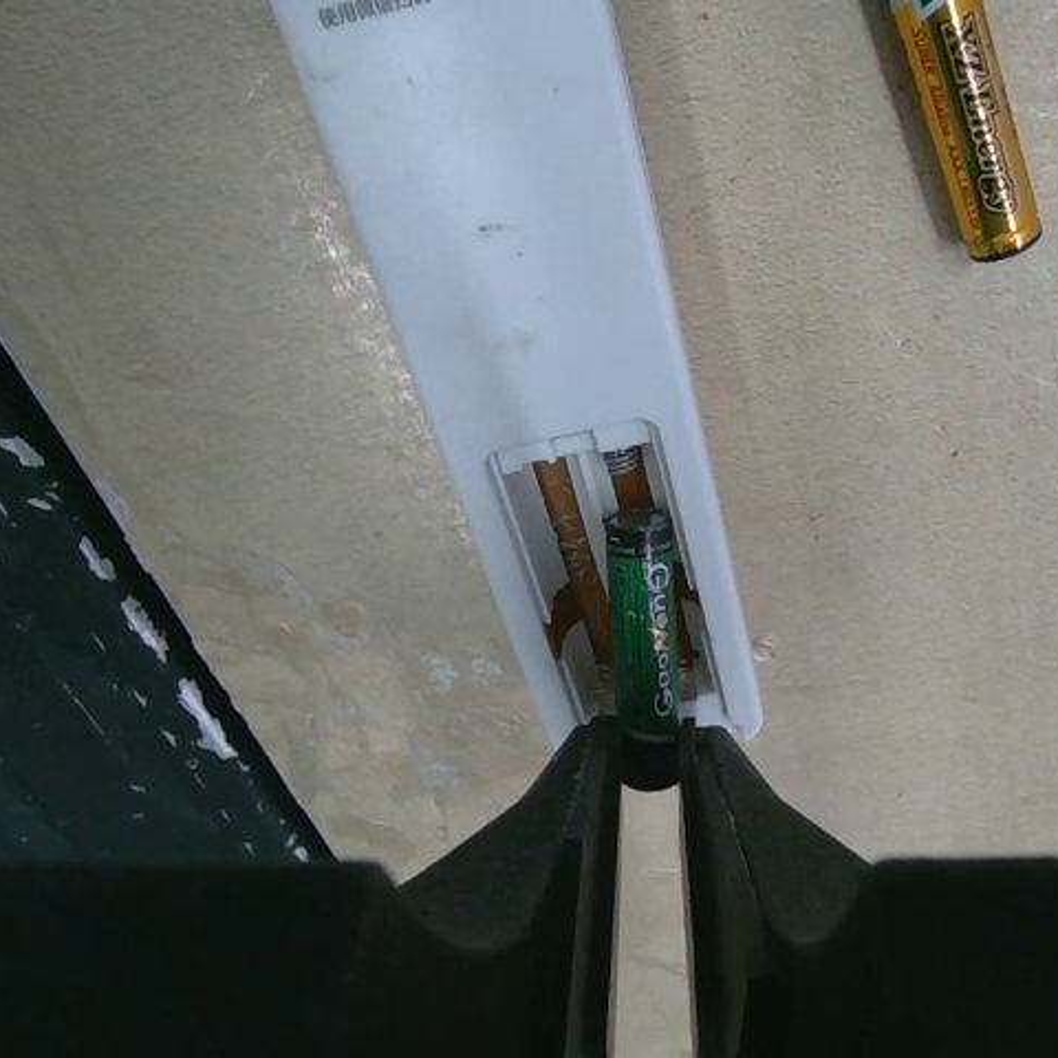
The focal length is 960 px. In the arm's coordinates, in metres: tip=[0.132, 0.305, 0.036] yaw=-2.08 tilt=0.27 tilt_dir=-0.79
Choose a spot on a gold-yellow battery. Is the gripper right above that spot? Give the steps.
Gold-yellow battery: at (937, 56)
Going straight down, the gripper lands at: (653, 711)
Offset right in the image: about 0.037 m
Offset up in the image: about 0.089 m
Image right, in the arm's axes = (cos(yaw), sin(yaw)) = (cos(-2.08), sin(-2.08)) = (-0.487, -0.873)
Image up, in the arm's axes = (-sin(yaw), cos(yaw)) = (0.873, -0.487)
Move = offset right * image right + offset up * image up = 0.037 * (-0.487, -0.873) + 0.089 * (0.873, -0.487) = (0.060, -0.076) m
Goal = tip + move = (0.132, 0.305) + (0.060, -0.076) = (0.192, 0.229) m
Length of the move = sqrt(0.060^2 + (-0.076)^2) = 0.097 m
Lined up (within 0.02 m)? 0.097 >= 0.02, so no
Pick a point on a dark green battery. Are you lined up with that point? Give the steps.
Dark green battery: at (638, 530)
Going straight down, the gripper lands at: (653, 711)
Offset right in the image: about -0.001 m
Offset up in the image: about 0.033 m
Image right, in the arm's axes = (cos(yaw), sin(yaw)) = (cos(-2.08), sin(-2.08)) = (-0.487, -0.873)
Image up, in the arm's axes = (-sin(yaw), cos(yaw)) = (0.873, -0.487)
Move = offset right * image right + offset up * image up = -0.001 * (-0.487, -0.873) + 0.033 * (0.873, -0.487) = (0.029, -0.015) m
Goal = tip + move = (0.132, 0.305) + (0.029, -0.015) = (0.161, 0.290) m
Length of the move = sqrt(0.029^2 + (-0.015)^2) = 0.033 m
Lined up (within 0.02 m)? 0.033 >= 0.02, so no
